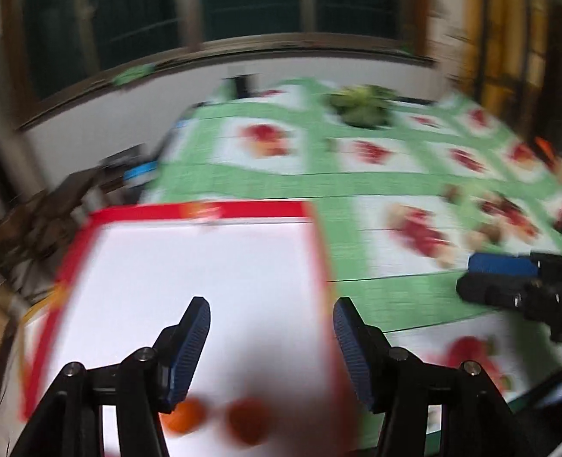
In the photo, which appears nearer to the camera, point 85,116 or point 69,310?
point 69,310

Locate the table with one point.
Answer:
[404, 182]

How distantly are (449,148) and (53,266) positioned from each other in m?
1.900

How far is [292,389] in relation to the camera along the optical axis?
16.4 cm

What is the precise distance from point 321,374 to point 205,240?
0.573 ft

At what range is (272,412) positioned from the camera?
0.151 meters

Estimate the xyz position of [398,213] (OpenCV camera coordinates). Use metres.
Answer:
(0.145, -0.019, 0.306)

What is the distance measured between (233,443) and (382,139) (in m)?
0.508

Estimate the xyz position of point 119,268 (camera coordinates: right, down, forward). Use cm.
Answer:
(-16.7, 4.1, 23.8)

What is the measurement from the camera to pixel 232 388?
163 mm

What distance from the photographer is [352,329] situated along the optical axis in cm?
8.9

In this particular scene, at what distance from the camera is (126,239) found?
10.50 inches

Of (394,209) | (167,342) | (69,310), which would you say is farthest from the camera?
(394,209)

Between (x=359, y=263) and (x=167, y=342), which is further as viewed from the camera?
(x=359, y=263)

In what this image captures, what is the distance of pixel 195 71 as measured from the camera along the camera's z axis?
3.706 feet

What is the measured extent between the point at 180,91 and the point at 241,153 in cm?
110.5

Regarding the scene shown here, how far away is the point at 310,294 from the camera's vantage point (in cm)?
22.5

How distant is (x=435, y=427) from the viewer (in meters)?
0.128
